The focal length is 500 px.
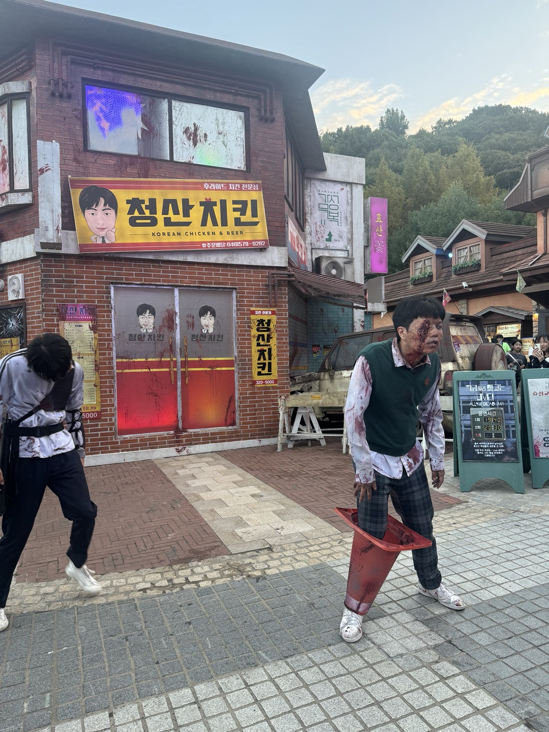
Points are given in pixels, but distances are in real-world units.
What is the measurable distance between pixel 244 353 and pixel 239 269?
147cm

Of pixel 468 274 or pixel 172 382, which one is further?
pixel 468 274

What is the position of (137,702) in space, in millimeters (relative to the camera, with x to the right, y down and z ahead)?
(-656, 1613, 2379)

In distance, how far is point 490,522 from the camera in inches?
187

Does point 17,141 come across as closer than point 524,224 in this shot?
Yes

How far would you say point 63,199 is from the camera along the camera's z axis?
7480mm

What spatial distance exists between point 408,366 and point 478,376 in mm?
3435

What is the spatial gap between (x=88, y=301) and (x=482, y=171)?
3681 cm

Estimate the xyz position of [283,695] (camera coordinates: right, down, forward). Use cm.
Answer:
(5, 159, 239)

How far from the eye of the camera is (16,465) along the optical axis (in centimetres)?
312

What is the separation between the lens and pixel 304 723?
2.22 m

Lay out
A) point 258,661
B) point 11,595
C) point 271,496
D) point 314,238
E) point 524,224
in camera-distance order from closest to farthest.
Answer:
point 258,661 < point 11,595 < point 271,496 < point 314,238 < point 524,224

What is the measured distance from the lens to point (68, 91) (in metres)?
7.44

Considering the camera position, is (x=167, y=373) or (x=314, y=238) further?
(x=314, y=238)

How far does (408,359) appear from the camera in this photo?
284cm

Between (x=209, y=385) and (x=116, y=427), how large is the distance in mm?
1665

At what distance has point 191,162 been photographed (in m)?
8.41

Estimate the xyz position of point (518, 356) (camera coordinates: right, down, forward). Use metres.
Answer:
(5.25, -0.21, 10.67)

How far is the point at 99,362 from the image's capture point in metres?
7.69

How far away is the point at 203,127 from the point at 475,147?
4429 centimetres

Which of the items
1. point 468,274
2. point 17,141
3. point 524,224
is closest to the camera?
point 17,141

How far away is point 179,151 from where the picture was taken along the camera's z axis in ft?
27.4

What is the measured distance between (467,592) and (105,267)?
6.63 meters
